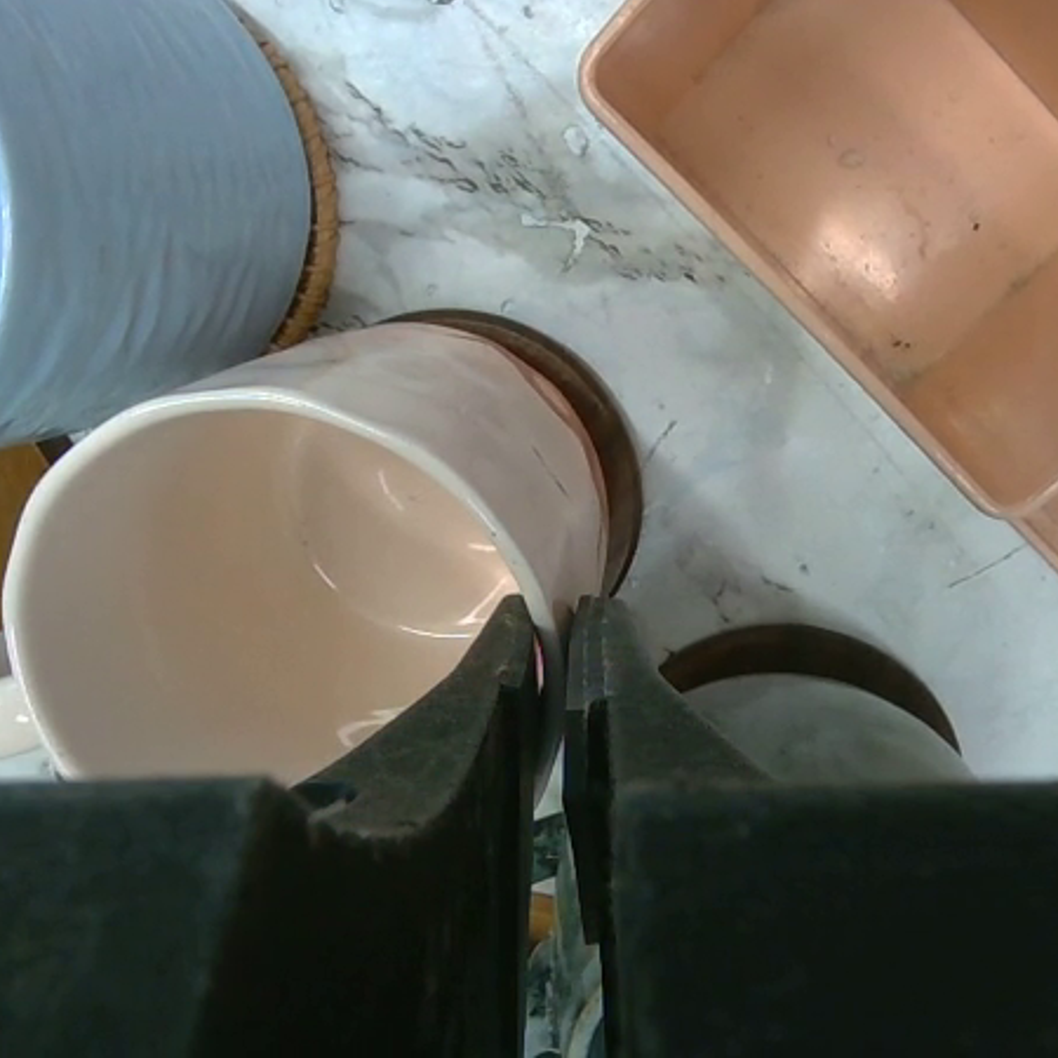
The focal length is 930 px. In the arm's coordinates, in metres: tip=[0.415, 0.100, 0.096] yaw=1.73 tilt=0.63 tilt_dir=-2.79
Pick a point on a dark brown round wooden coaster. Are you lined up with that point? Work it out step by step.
Dark brown round wooden coaster: pixel (774, 647)
Going straight down, the gripper lands at: (611, 500)
Error right in the picture ≈ 0.039 m
Error up in the picture ≈ -0.038 m
Picture right, in the arm's axes = (cos(yaw), sin(yaw)) = (cos(1.73), sin(1.73)) = (-0.159, 0.987)
Picture up, in the arm's axes = (-sin(yaw), cos(yaw)) = (-0.987, -0.159)
Move = error right · picture right + error up · picture up = 0.039 · (-0.159, 0.987) + (-0.038) · (-0.987, -0.159) = (0.031, 0.045) m
Goal = tip + move = (0.415, 0.100) + (0.031, 0.045) = (0.446, 0.145) m
Length of the move = √(0.031² + 0.045²) = 0.055 m
Lined up (within 0.02 m)? 0.055 ≥ 0.02, so no
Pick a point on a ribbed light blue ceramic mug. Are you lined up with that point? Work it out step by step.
Ribbed light blue ceramic mug: pixel (78, 198)
Going straight down, the gripper lands at: (611, 500)
Error right in the picture ≈ -0.072 m
Error up in the picture ≈ 0.064 m
Picture right, in the arm's axes = (cos(yaw), sin(yaw)) = (cos(1.73), sin(1.73)) = (-0.159, 0.987)
Picture up, in the arm's axes = (-sin(yaw), cos(yaw)) = (-0.987, -0.159)
Move = error right · picture right + error up · picture up = -0.072 · (-0.159, 0.987) + 0.064 · (-0.987, -0.159) = (-0.052, -0.081) m
Goal = tip + move = (0.415, 0.100) + (-0.052, -0.081) = (0.363, 0.019) m
Length of the move = √((-0.052)² + (-0.081)²) = 0.096 m
Lined up (within 0.02 m)? 0.096 ≥ 0.02, so no
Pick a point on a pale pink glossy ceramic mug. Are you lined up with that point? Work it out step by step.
Pale pink glossy ceramic mug: pixel (278, 546)
Going straight down, the gripper lands at: (611, 500)
Error right in the picture ≈ -0.064 m
Error up in the picture ≈ -0.002 m
Picture right, in the arm's axes = (cos(yaw), sin(yaw)) = (cos(1.73), sin(1.73)) = (-0.159, 0.987)
Picture up, in the arm's axes = (-sin(yaw), cos(yaw)) = (-0.987, -0.159)
Move = error right · picture right + error up · picture up = -0.064 · (-0.159, 0.987) + (-0.002) · (-0.987, -0.159) = (0.012, -0.063) m
Goal = tip + move = (0.415, 0.100) + (0.012, -0.063) = (0.427, 0.037) m
Length of the move = √(0.012² + (-0.063)²) = 0.064 m
Lined up (within 0.02 m)? 0.064 ≥ 0.02, so no
